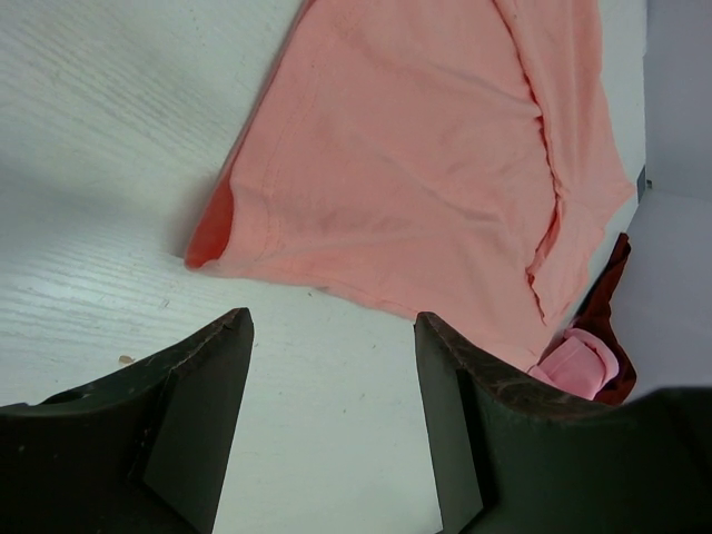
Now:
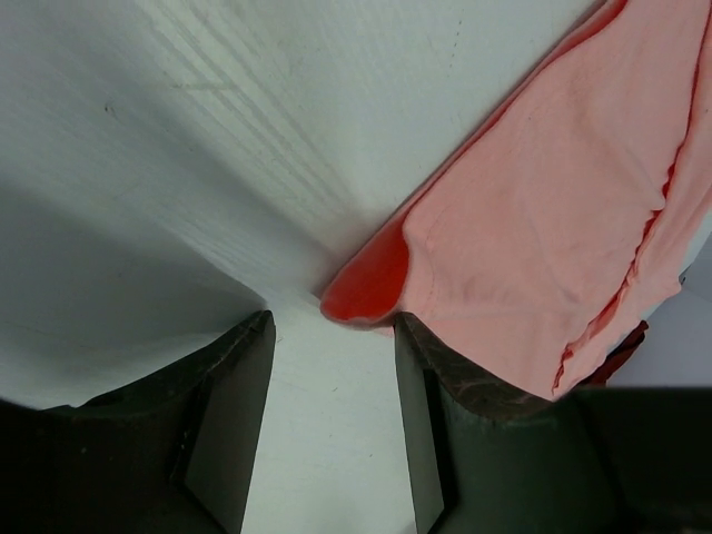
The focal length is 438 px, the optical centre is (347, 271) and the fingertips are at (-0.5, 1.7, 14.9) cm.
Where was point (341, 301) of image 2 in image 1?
[199, 253]
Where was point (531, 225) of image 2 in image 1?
[383, 157]
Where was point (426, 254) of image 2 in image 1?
[263, 199]
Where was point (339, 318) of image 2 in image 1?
[197, 267]
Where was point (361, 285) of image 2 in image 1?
[213, 237]
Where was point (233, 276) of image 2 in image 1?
[90, 253]
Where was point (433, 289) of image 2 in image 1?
[271, 224]
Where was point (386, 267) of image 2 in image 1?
[227, 216]
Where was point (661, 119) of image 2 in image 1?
[474, 35]
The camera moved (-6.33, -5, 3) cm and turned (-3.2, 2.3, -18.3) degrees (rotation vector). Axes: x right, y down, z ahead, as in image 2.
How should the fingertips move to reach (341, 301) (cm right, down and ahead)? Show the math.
Match in image 1: (199, 253)
Lens distortion: small
Without the rotation = (199, 253) rotated by (3.2, -2.3, 18.3) degrees = (196, 179)
Shift in x = 196 − 341 = -145 px
Pixels from centre = 196 − 347 = -151 px
Depth = (focal length × move right − pixels from centre × move ahead) ÷ shift = (438 × (-6.33) − (-151) × 3) ÷ (-145) = (-2772.54 − (-453)) ÷ (-145) = -2319.54 ÷ (-145) = 16.0 cm
Right of the camera = (x − centre x) × depth ÷ focal length = (341 − 347) × 16.0 ÷ 438 = -0.2 cm
Down from the camera = (y − centre y) × depth ÷ focal length = (301 − 271) × 16.0 ÷ 438 = 1.1 cm
Offset = (right, down, depth) − fingertips = (-0.2, 1.1, 16.0) − (-0.5, 1.7, 14.9) = (0.3, -0.6, 1.1) cm
Would the fingertips close on that exact spot? maybe
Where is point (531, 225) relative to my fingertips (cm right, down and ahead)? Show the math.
Match in image 1: (383, 157)
Lens distortion: small
Without the rotation = (383, 157) rotated by (3.2, -2.3, 18.3) degrees = (404, 146)
Shift in x = 404 − 531 = -127 px
Pixels from centre = 404 − 347 = 57 px
Depth = (focal length × move right − pixels from centre × move ahead) ÷ shift = (438 × (-6.33) − 57 × 3) ÷ (-127) = (-2772.54 − 171) ÷ (-127) = -2943.54 ÷ (-127) = 23.2 cm
Right of the camera = (x − centre x) × depth ÷ focal length = (531 − 347) × 23.2 ÷ 438 = 9.7 cm
Down from the camera = (y − centre y) × depth ÷ focal length = (225 − 271) × 23.2 ÷ 438 = -2.4 cm
Offset = (right, down, depth) − fingertips = (9.7, -2.4, 23.2) − (-0.5, 1.7, 14.9) = (10.2, -4.1, 8.3) cm
Would the fingertips close on that exact spot? no
